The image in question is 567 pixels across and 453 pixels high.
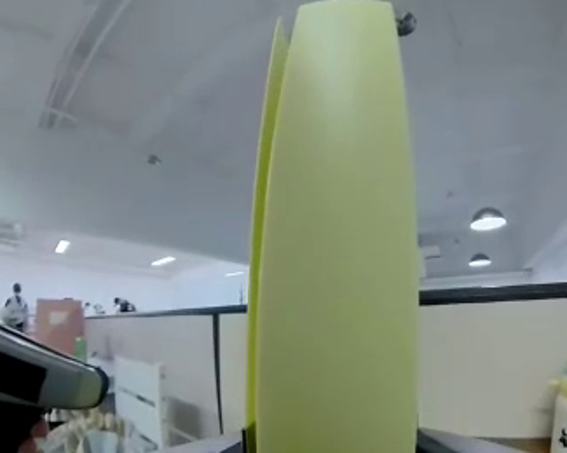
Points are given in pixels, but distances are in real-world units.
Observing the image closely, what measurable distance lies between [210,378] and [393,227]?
0.845 m

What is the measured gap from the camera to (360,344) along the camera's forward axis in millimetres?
64

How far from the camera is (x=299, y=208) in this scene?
3.32 inches

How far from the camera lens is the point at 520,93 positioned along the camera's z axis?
2285 mm

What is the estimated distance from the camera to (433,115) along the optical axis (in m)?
2.962

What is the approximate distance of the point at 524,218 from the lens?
3.709 m

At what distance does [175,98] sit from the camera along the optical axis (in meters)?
3.054

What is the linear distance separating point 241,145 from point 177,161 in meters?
0.915

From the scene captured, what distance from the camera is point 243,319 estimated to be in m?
0.695

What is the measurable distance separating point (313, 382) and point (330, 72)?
0.365 feet

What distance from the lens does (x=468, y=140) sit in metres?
3.096

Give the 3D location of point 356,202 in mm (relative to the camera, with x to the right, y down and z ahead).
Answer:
(22, -8, 81)

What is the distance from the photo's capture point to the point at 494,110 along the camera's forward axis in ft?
8.575

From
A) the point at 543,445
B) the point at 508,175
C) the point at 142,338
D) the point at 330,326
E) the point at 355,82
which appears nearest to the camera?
the point at 330,326

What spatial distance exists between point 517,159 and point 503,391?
430.8 centimetres

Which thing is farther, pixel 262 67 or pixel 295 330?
pixel 262 67

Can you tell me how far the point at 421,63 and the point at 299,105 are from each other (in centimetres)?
321.7

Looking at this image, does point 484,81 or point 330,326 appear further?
point 484,81

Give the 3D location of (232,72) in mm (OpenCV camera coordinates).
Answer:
(-573, -1654, 2817)

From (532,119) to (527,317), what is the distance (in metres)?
3.792

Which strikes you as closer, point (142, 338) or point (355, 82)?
point (355, 82)

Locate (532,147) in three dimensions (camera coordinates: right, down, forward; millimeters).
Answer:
(3366, -1391, 2779)

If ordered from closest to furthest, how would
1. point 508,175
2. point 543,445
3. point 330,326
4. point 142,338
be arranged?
point 330,326 → point 543,445 → point 142,338 → point 508,175
